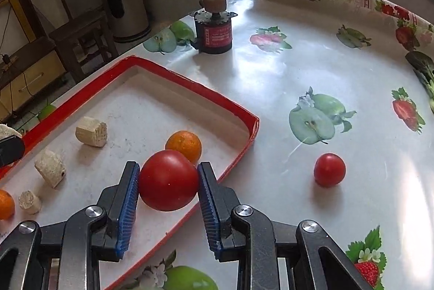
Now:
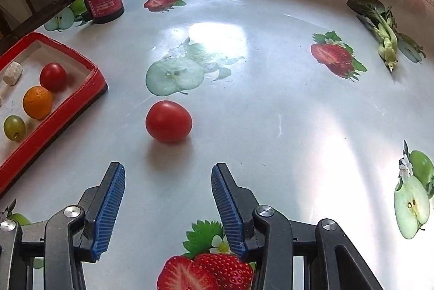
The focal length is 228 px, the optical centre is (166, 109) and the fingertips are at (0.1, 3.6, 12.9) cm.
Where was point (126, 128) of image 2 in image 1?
[287, 174]
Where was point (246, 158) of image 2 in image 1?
[372, 196]
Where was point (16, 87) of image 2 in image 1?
[124, 121]
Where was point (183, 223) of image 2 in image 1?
[343, 245]
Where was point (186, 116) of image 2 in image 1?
[343, 166]
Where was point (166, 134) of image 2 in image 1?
[330, 181]
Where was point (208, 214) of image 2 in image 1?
[356, 236]
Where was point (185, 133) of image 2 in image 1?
[341, 179]
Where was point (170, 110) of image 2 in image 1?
[333, 161]
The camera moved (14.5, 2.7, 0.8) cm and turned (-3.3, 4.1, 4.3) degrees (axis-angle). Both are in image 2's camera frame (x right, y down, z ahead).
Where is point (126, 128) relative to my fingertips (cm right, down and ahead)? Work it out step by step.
Same point in image 1: (287, 174)
Lens distortion: too large to triangulate
Depth ~ 19.6 cm
Right of the camera = (x - centre x) * depth / focal length = (126 - 166) * 19.6 / 228 = -3.4 cm
Down from the camera = (y - centre y) * depth / focal length = (128 - 109) * 19.6 / 228 = 1.6 cm
From the fingertips = (right, down, depth) - fingertips = (-3.4, 1.6, 19.6) - (0.1, 3.6, 12.9) = (-3.5, -2.0, 6.7) cm
Would the fingertips close on that exact spot? no
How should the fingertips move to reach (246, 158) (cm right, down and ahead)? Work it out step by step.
Same point in image 1: (372, 196)
Lens distortion: too large to triangulate
Depth ~ 15.7 cm
Right of the camera ~ 5.9 cm
Down from the camera ~ 3.6 cm
From the fingertips = (right, down, depth) - fingertips = (5.9, 3.6, 15.7) - (0.1, 3.6, 12.9) = (5.8, 0.0, 2.8) cm
Would the fingertips close on that exact spot? no
